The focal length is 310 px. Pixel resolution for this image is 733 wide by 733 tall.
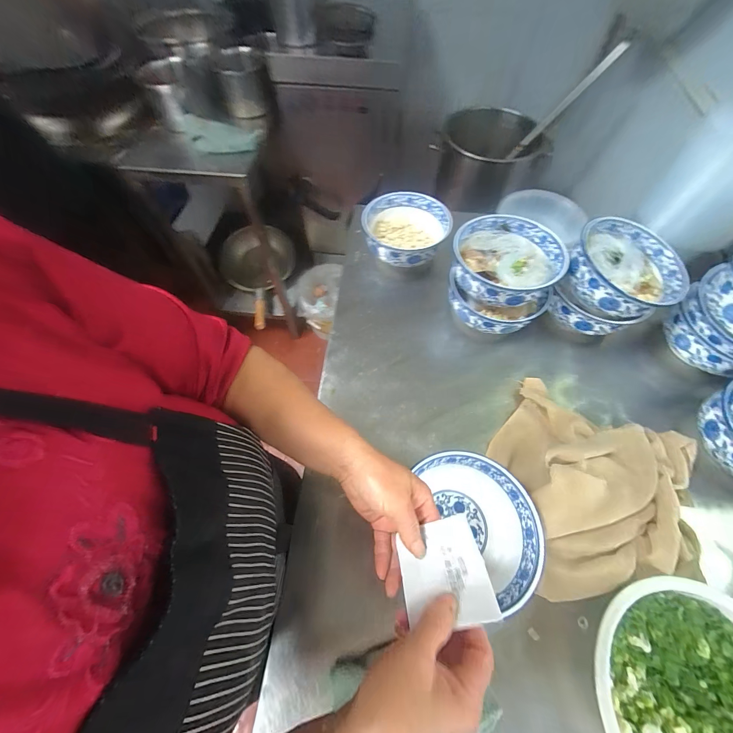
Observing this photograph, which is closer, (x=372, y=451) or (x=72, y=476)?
(x=72, y=476)

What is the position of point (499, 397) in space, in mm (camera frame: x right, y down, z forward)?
(221, 52, 514)

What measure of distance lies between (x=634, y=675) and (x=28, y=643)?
0.52m

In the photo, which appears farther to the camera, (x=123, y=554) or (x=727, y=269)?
(x=727, y=269)

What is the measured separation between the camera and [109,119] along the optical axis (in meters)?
0.95

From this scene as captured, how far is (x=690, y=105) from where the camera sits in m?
0.83

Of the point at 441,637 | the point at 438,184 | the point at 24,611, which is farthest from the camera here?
the point at 438,184

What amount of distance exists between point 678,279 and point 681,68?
817 mm

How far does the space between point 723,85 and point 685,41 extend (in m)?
0.15

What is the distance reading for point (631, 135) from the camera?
956mm

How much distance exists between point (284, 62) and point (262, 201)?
640 millimetres

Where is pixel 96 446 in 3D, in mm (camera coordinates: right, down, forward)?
(-145, 43, 167)

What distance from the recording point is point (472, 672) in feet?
0.70

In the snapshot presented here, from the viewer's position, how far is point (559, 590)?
373mm

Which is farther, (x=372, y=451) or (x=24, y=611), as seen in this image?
(x=372, y=451)

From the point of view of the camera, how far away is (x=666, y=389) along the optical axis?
55.4 centimetres

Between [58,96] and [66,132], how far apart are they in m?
0.14

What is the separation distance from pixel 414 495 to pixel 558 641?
0.29 m

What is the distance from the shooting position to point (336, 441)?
11.94 inches

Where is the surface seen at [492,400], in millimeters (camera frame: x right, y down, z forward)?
(208, 56, 512)

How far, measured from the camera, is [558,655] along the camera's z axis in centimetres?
36.2

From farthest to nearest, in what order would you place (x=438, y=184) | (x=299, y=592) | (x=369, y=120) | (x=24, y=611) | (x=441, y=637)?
1. (x=438, y=184)
2. (x=369, y=120)
3. (x=299, y=592)
4. (x=441, y=637)
5. (x=24, y=611)

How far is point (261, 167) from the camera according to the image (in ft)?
4.18
